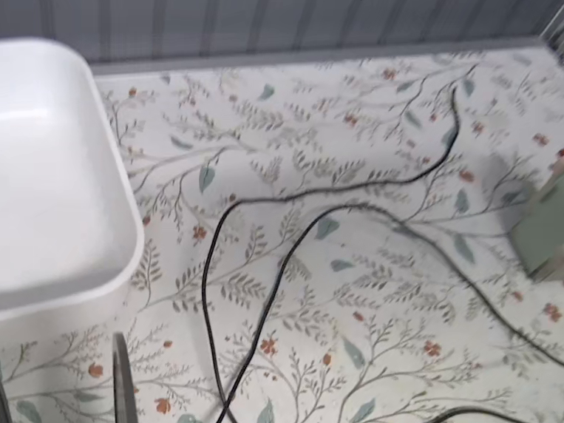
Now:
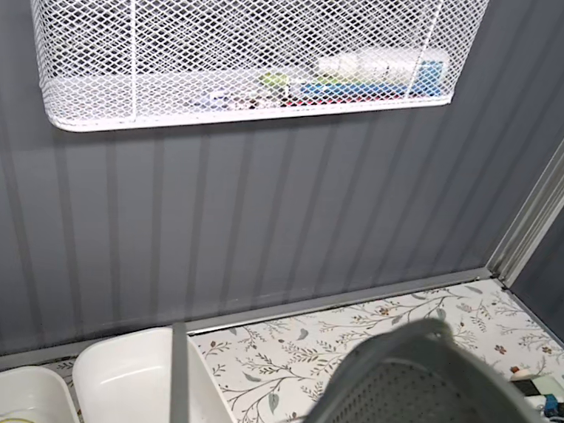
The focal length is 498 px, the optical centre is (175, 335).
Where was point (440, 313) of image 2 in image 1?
[466, 84]
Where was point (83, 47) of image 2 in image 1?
out of view
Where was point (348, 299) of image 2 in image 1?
[342, 55]
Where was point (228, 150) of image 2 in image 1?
out of view
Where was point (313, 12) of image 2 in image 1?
out of view
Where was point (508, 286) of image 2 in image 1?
out of view
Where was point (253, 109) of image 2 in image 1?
out of view
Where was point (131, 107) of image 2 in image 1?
out of view
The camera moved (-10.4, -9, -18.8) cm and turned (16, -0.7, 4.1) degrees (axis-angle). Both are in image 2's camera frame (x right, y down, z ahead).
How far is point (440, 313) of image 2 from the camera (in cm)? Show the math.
Match in image 1: (466, 84)
Lens distortion: small, but non-square pixels can throw off triangulation
Depth ≈ 80.3 cm
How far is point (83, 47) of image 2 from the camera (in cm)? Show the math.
Match in image 1: out of view, so can't triangulate
Depth ≈ 36.4 cm
